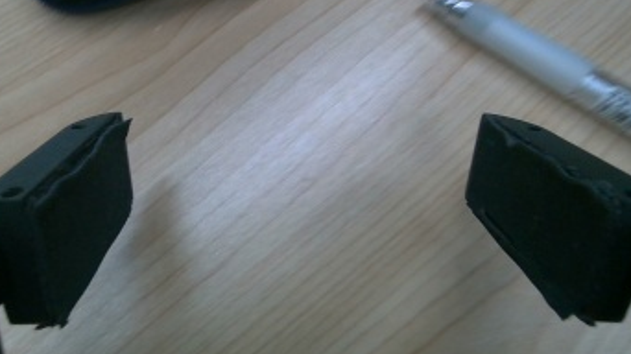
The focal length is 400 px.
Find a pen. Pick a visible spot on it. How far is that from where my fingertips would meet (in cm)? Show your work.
Where the fingertips would meet: at (310, 145), depth ≈ 11.2 cm
Pen: at (534, 52), depth ≈ 12.2 cm
Forward = object depth − fingertip depth = 12.2 − 11.2 = 1.0 cm
Right of the fingertips ≈ 7.0 cm
Down from the fingertips ≈ -2.8 cm
Straight-line distance = √(forward² + right² + down²) = √(1.0² + 7.0² + (-2.8)²) = 7.6 cm
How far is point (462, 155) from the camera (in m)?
0.118
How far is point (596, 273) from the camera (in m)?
0.063
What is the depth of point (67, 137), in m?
0.081
